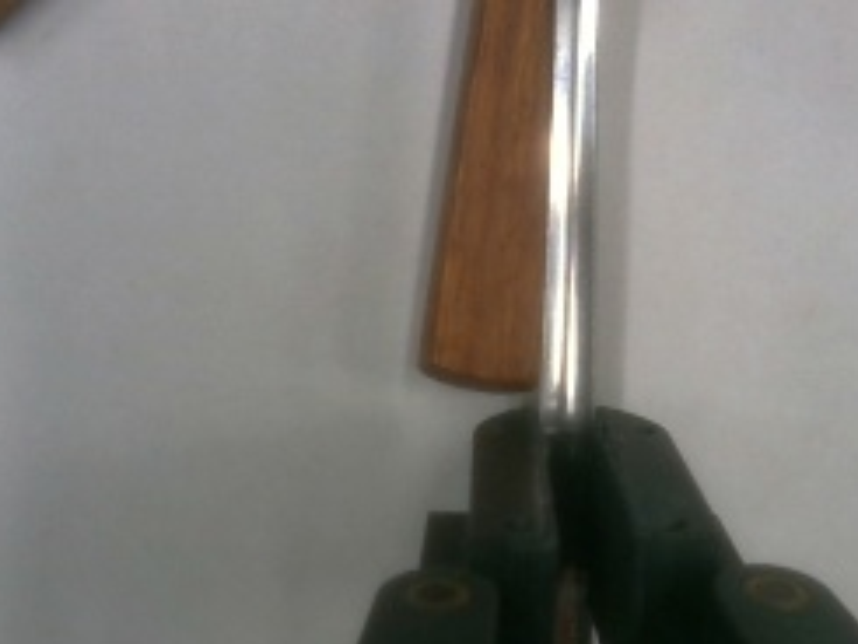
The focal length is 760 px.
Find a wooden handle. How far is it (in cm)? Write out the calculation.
Position in the image: (485, 316)
Opposite edges: (450, 186), (543, 198)
Span in pixels = √((543 - 450)² + (198 - 186)²) = 94 px
Real span ≈ 1.2 cm
Depth = focal length · real span / span in pixels = 760 · 1.2 / 94 = 9.7 cm
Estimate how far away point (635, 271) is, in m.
0.109
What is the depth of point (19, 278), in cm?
10.3
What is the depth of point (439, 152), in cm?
10.5
